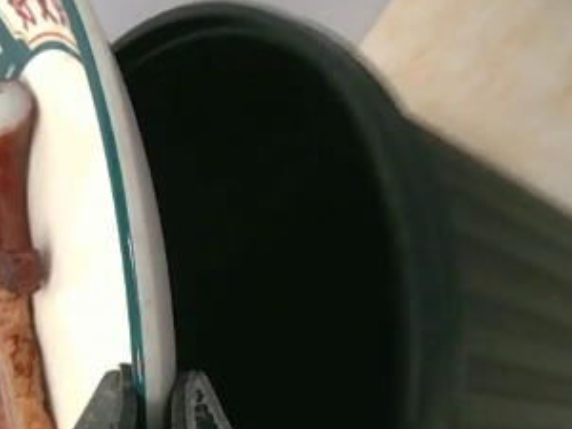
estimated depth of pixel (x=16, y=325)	229 mm
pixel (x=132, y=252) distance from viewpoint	134 mm
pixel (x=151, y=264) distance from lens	134 mm
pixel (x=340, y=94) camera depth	214 mm
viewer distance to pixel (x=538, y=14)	505 mm
